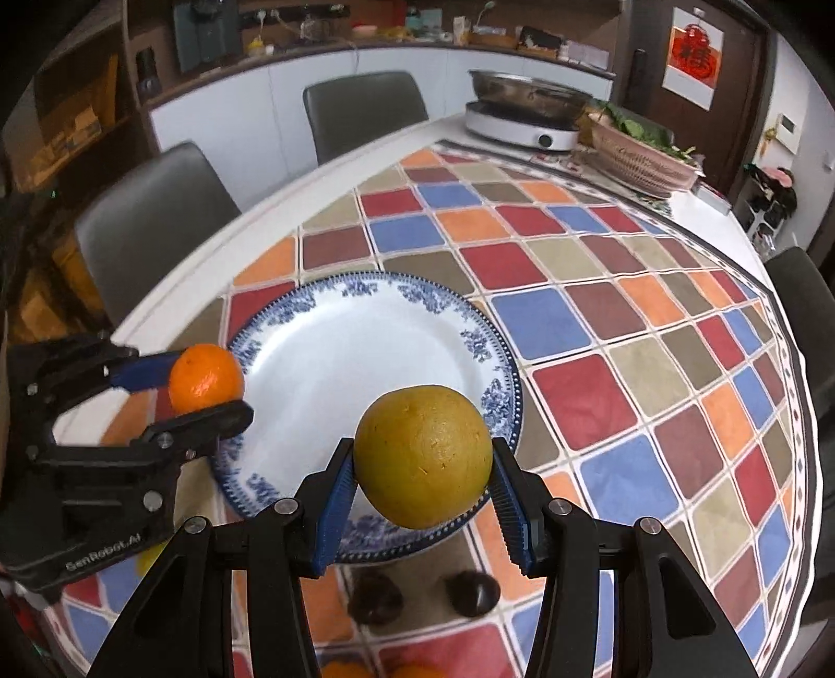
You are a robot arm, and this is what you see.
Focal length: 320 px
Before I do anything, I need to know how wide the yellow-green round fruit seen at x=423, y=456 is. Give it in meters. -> about 0.045 m
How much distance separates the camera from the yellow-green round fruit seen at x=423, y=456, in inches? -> about 3.5 in
